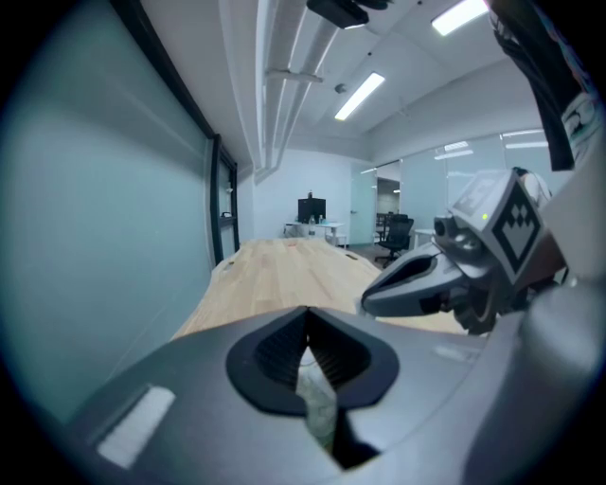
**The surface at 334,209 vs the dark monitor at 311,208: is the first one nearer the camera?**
No

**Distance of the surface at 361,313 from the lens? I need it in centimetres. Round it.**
15 cm

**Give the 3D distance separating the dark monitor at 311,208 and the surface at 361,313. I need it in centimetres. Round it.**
247 cm

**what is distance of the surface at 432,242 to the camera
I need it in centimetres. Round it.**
15 cm

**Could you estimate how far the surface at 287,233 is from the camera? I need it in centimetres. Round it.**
312 cm

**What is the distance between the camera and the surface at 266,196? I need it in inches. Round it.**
122 in

